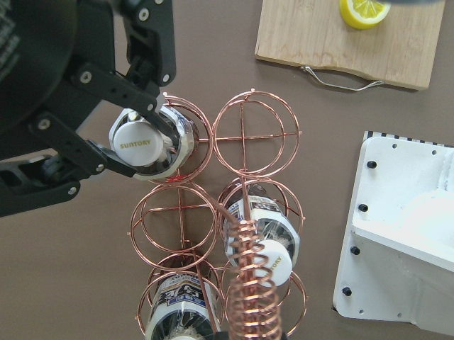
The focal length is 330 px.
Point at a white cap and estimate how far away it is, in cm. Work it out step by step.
Pixel: (137, 142)
Opposite edges: (120, 126), (155, 160)
Apparent span = sqrt((155 - 120)^2 + (160 - 126)^2) = 49 px
Real span: about 3.4 cm
Distance from the camera = focal length * real span / apparent span = 330 * 3.4 / 49 = 22.9 cm
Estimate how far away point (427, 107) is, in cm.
46.0
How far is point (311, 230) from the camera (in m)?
0.46
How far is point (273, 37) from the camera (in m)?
0.42
